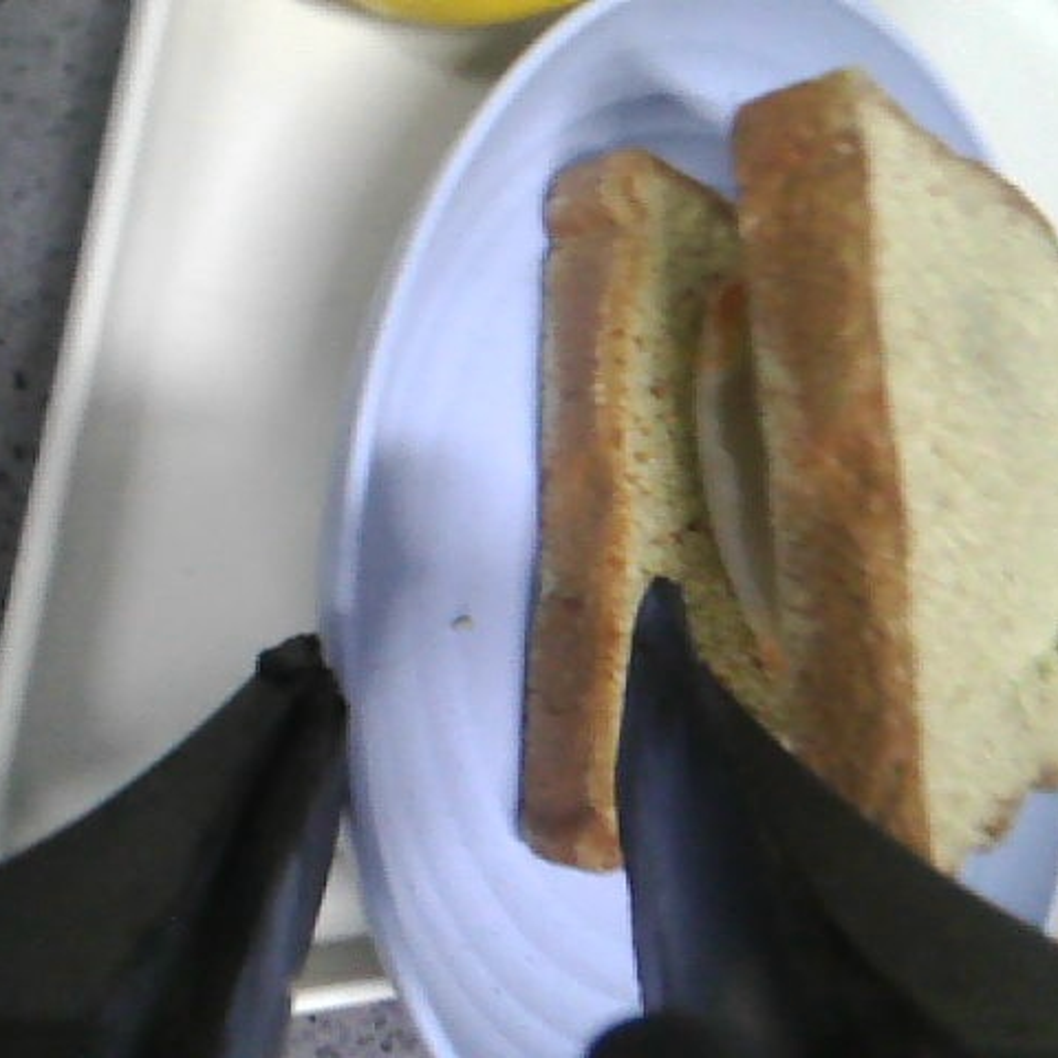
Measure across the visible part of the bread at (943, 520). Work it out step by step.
Physical span ≈ 11.2 cm
Opposite edges: (911, 121), (970, 848)
Span in the image = √((970 − 911)² + (848 − 121)²) = 729 px
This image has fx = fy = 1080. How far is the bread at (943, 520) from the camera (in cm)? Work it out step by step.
Depth = focal length × physical span / span in the image = 1080 × 11.2 / 729 = 16.6 cm
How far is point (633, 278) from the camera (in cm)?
18.1
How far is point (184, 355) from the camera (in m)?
0.16
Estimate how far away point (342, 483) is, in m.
0.14
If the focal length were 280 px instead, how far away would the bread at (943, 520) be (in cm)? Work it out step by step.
Depth = focal length × physical span / span in the image = 280 × 11.2 / 729 = 4.3 cm
